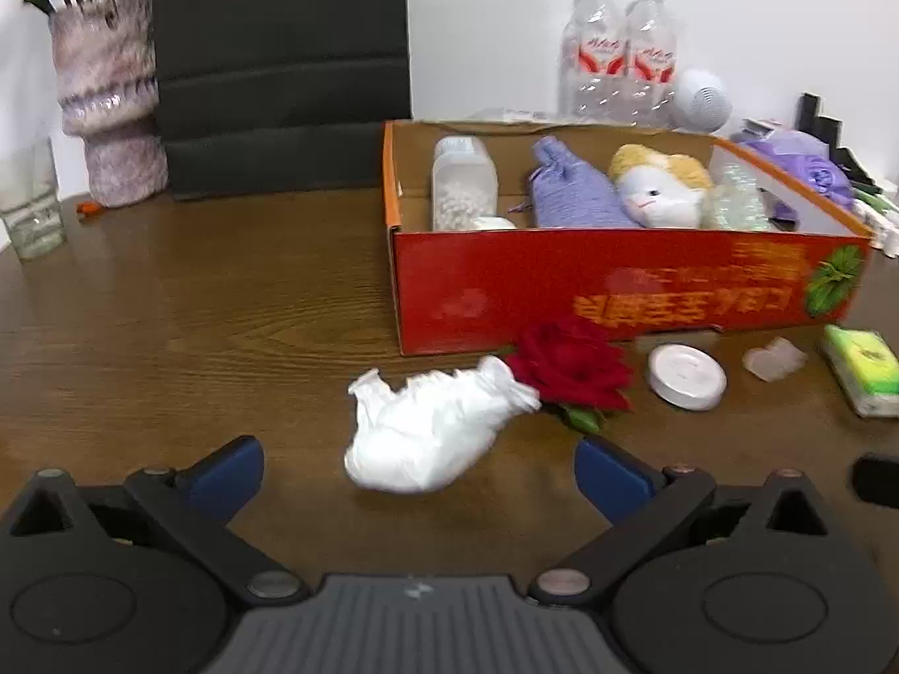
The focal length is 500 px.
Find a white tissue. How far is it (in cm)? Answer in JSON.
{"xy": [417, 437], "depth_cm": 17.3}
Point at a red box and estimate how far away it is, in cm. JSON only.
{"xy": [465, 290], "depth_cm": 22.7}
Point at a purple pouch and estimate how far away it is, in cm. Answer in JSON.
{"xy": [572, 192], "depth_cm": 33.3}
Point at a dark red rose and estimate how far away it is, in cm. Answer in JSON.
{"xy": [568, 359], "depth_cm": 20.3}
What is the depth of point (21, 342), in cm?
26.8
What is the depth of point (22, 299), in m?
0.32
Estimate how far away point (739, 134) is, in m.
0.53
